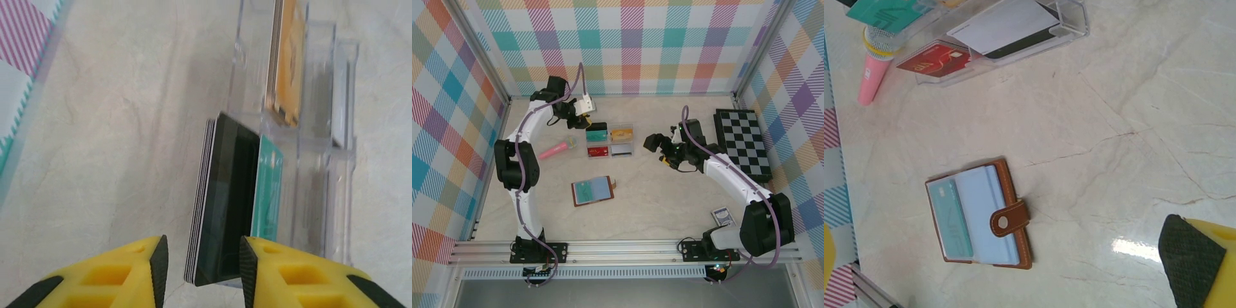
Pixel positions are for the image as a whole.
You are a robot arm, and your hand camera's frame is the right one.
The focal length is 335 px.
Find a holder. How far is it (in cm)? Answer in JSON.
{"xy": [978, 215], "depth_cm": 34.6}
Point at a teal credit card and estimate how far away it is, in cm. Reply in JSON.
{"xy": [949, 220], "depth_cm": 38.8}
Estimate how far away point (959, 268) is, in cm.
40.6
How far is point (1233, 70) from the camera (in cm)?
17.7
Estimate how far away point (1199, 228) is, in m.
0.080
